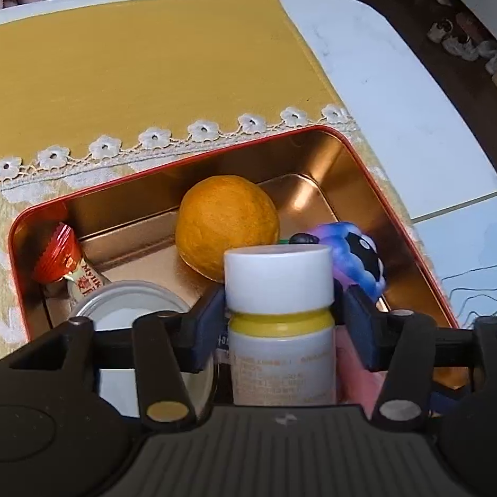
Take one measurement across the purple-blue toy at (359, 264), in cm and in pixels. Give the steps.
Actual size ≈ 4.6 cm
Edge pixels: (316, 226), (385, 287)
Size in the image = √((385 - 316)² + (287 - 226)²) = 92 px
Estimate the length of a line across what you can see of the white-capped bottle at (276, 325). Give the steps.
Actual size ≈ 3.6 cm
Edge pixels: (228, 328), (334, 323)
Size in the image = √((334 - 228)² + (328 - 323)²) = 106 px
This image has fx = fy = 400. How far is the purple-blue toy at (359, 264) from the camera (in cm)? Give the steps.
Depth = focal length · actual size / size in the image = 400 · 4.6 / 92 = 20.0 cm
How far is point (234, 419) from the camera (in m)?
0.06
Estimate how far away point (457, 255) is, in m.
0.28
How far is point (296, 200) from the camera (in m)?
0.26
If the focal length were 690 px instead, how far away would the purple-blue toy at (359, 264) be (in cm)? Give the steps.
Depth = focal length · actual size / size in the image = 690 · 4.6 / 92 = 34.5 cm
